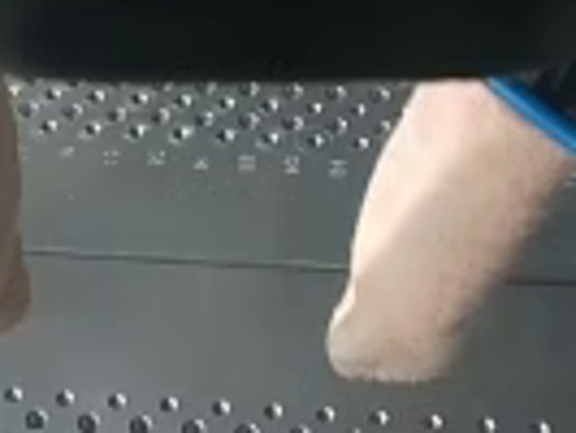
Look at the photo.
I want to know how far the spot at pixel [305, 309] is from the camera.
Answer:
Around 53.5 centimetres.
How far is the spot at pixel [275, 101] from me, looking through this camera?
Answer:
Approximately 60.5 centimetres.
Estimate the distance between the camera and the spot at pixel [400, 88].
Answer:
Around 61.8 centimetres.
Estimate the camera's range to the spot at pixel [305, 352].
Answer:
Its depth is about 52.2 centimetres.
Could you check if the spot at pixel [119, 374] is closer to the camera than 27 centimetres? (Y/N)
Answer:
N
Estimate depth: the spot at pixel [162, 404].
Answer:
50.2 centimetres or so.
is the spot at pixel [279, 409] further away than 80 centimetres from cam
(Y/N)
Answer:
N
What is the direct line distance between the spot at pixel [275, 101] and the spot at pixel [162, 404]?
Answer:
16.7 centimetres
